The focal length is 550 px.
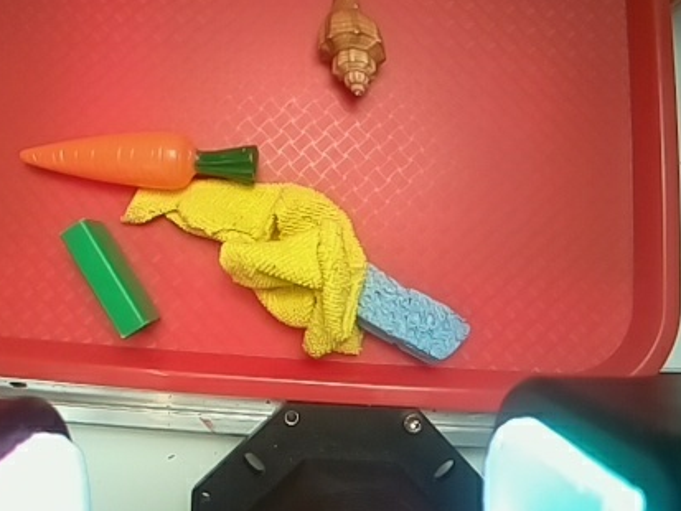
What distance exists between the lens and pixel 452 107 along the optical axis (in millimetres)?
311

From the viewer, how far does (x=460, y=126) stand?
0.311 metres

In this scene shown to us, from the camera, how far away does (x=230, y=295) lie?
0.958 feet

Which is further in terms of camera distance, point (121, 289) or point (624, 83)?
point (624, 83)

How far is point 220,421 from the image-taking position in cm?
29.0

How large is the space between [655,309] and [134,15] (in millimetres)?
331

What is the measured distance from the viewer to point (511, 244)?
311mm

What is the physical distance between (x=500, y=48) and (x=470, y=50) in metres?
0.017

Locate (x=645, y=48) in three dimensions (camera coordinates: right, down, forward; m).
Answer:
(0.175, -0.118, 0.318)

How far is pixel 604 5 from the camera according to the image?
32.5 centimetres

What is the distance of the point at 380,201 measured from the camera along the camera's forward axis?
30.4 cm

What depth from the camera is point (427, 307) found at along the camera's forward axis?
28.8 cm

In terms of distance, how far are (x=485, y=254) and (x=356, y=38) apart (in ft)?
0.449

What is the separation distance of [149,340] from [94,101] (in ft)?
0.451

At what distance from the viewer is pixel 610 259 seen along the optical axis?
1.039 feet

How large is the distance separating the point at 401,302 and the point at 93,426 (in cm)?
17.9

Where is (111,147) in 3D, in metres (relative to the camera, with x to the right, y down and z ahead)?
(-0.118, -0.056, 0.269)

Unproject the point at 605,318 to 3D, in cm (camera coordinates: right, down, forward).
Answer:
(14.6, 3.5, 31.5)

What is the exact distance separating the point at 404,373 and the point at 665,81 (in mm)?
217
